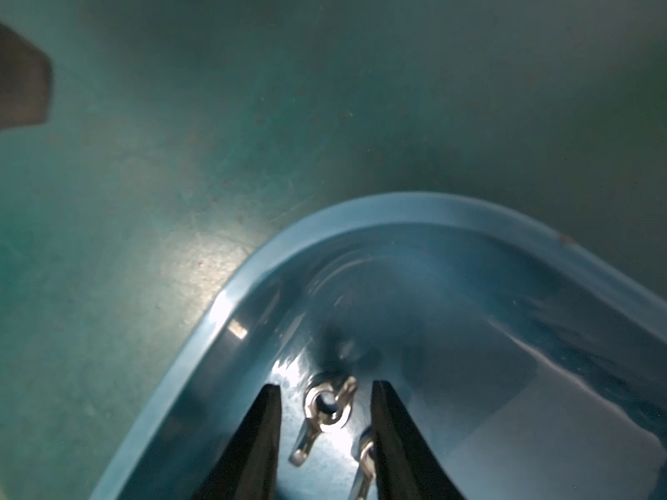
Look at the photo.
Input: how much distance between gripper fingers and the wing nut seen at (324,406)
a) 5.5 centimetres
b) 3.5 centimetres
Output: b
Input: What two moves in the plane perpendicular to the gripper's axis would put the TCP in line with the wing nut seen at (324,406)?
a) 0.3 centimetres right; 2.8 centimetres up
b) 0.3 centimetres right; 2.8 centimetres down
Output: b
